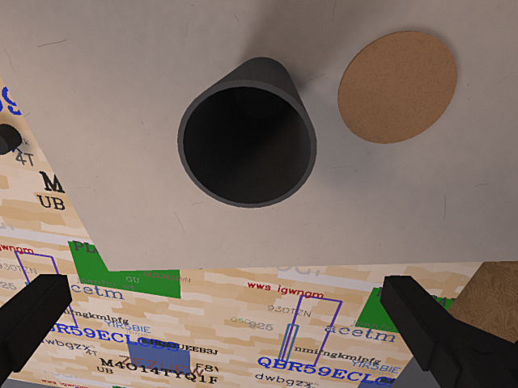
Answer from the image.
Query: Is the gripper to the left of the cup at pixel (248, 137) in the image? Return a boolean.
Result: True
Query: Sighting down the gripper, is the point at (355, 149) within 2 inches of that line? Return a boolean.
Result: False
Query: Where does the cap at pixel (2, 139) sit laterally compared with the fingertips in inches?
Result: Left by 8.5 inches
Query: Determine the lateral and vertical displacement of the end effector required to align it with the coaster at pixel (396, 86) in the gripper frame. Give it in inches.
Result: Right by 4.9 inches / up by 2.0 inches
Query: For the point at (264, 336), what's the left/right correction for the gripper in inches?
Result: Right by 1.5 inches
Query: What is the vertical displacement of the cap at pixel (2, 139) from the gripper axis in the gripper frame in inches?
Result: Up by 0.1 inches
